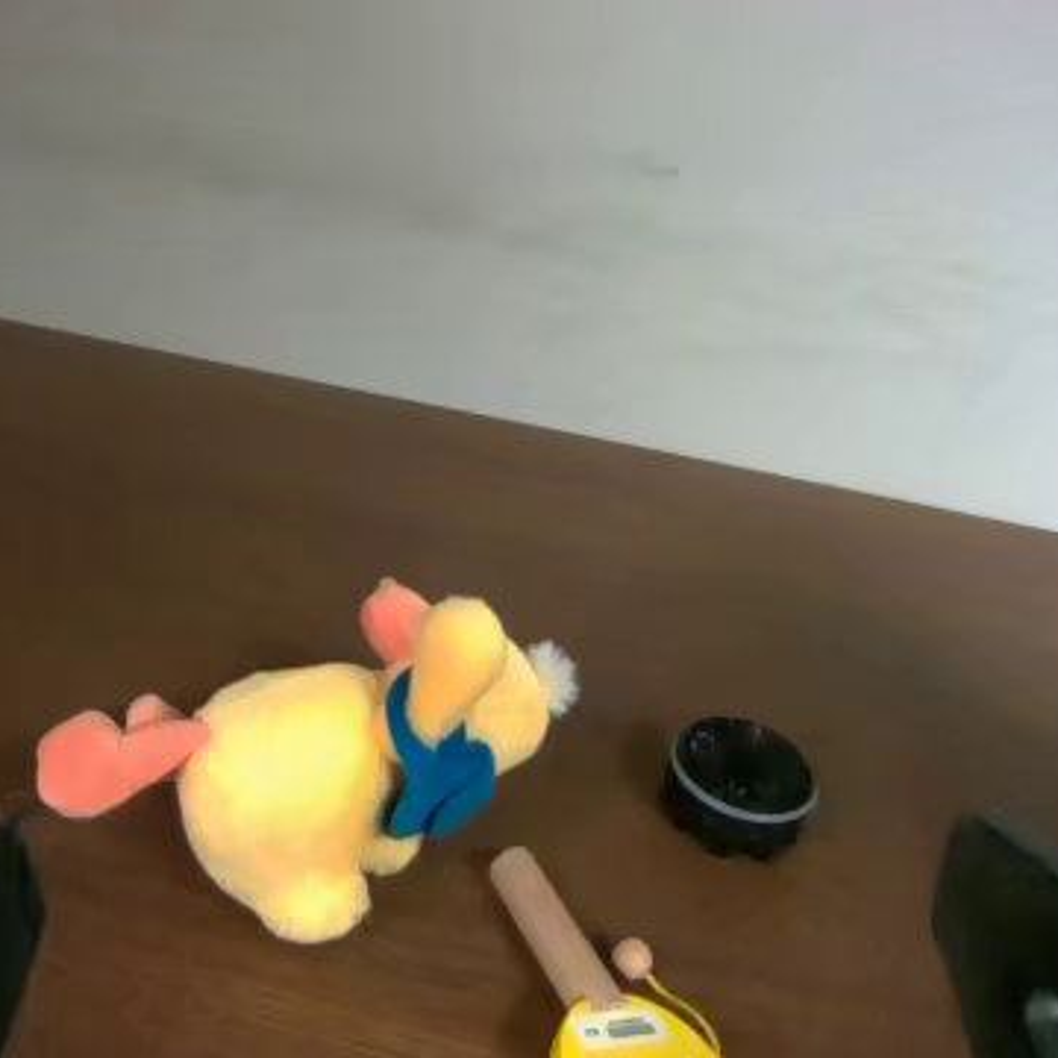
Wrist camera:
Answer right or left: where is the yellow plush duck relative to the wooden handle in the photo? left
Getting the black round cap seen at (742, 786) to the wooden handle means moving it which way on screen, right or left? left
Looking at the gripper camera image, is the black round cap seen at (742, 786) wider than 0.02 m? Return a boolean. true
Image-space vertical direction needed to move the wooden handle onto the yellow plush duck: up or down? up
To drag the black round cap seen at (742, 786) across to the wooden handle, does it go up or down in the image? down
